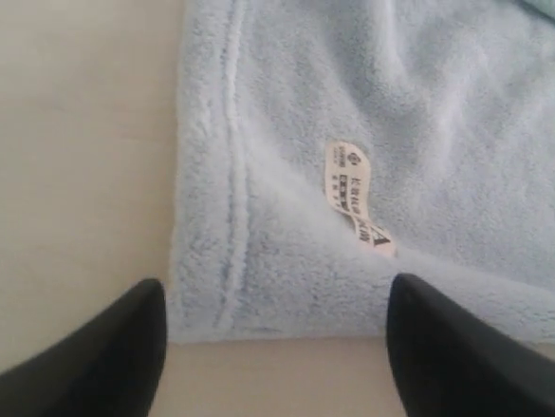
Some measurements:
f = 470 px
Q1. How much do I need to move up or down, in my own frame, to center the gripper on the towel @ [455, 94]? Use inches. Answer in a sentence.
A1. Seen from the wrist camera, the towel @ [455, 94] sits off the gripper axis vertically, at 1.7 inches up.

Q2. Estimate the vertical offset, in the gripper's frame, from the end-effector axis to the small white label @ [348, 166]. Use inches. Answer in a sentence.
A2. In the wrist camera image, the vertical offset of the small white label @ [348, 166] from the gripper's pointing line is 0.7 inches up.

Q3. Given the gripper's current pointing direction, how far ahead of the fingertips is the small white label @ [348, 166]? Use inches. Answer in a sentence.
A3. Along where the gripper points, the separation between its tips and the small white label @ [348, 166] is 3.6 inches.

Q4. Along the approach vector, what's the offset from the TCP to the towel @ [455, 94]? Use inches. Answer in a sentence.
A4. The forward distance from the fingertips along the approach axis to the towel @ [455, 94] is 5.0 inches.

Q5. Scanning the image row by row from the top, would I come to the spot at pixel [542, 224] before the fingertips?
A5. Yes.

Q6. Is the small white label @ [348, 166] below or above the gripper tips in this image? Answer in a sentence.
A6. The small white label @ [348, 166] appears above the gripper tips in the image.

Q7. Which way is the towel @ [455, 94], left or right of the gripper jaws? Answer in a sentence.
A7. From the hand's current position, the towel @ [455, 94] is to the right.

